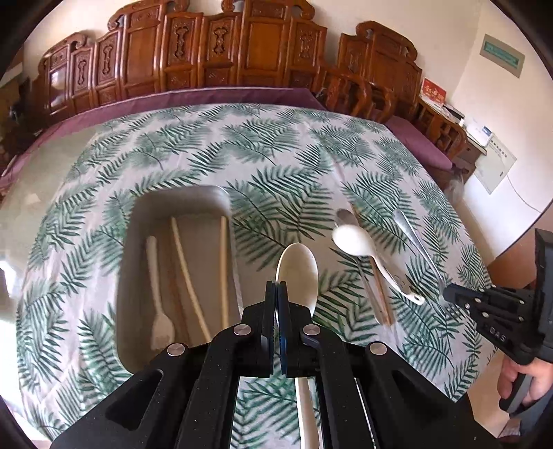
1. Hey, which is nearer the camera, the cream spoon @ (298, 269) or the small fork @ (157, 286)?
The cream spoon is closer to the camera.
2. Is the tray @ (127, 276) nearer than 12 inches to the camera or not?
Yes
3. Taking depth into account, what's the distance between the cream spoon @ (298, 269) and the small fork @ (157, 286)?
Somewhere around 6.8 inches.
